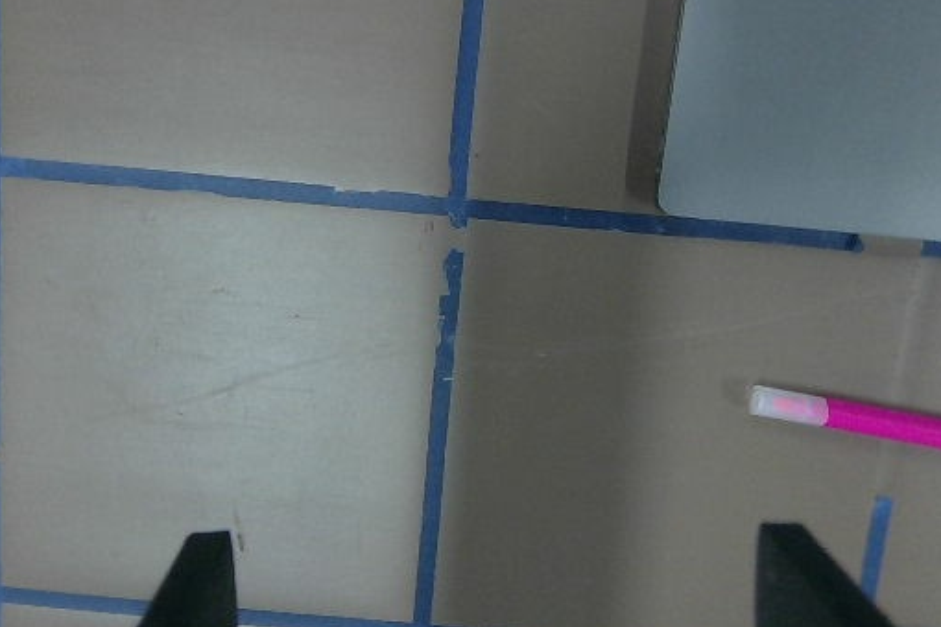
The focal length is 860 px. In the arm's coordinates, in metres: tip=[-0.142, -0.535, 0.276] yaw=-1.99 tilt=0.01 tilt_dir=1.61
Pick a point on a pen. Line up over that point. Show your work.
Pen: at (864, 419)
Spot straight below the gripper: (458, 284)
Gap right in the picture ~ 0.207 m
Gap up in the picture ~ -0.072 m
Picture right, in the arm's axes = (cos(yaw), sin(yaw)) = (cos(-1.99), sin(-1.99)) = (-0.407, -0.913)
Picture up, in the arm's axes = (-sin(yaw), cos(yaw)) = (0.913, -0.407)
Move = gap right * picture right + gap up * picture up = 0.207 * (-0.407, -0.913) + (-0.072) * (0.913, -0.407) = (-0.150, -0.160) m
Target = tip + move = (-0.142, -0.535) + (-0.150, -0.160) = (-0.292, -0.695) m
Length of the move = sqrt((-0.150)**2 + (-0.160)**2) = 0.219 m
Lined up to begin with (within 0.02 m)? 0.219 >= 0.02, so no
